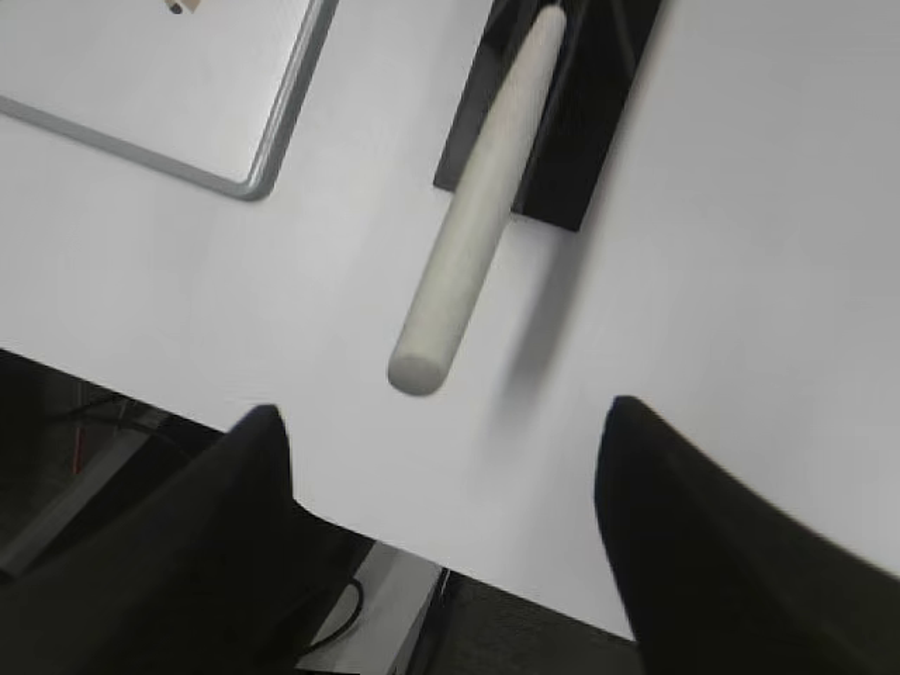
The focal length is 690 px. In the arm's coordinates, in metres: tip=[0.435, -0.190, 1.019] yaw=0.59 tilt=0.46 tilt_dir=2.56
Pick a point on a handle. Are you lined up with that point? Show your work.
Handle: at (476, 218)
Where the gripper would land: (524, 357)
Gap right in the image ≈ -0.006 m
Gap up in the image ≈ 0.054 m
Image right, in the arm's axes = (cos(yaw), sin(yaw)) = (cos(0.59), sin(0.59)) = (0.831, 0.556)
Image up, in the arm's axes = (-sin(yaw), cos(yaw)) = (-0.556, 0.831)
Move = gap right × image right + gap up × image up = -0.006 × (0.831, 0.556) + 0.054 × (-0.556, 0.831) = (-0.035, 0.042) m
Goal = tip + move = (0.435, -0.190) + (-0.035, 0.042) = (0.400, -0.148) m
Length of the move = √((-0.035)² + 0.042²) = 0.055 m
Lined up (within 0.02 m)? 0.055 ≥ 0.02, so no
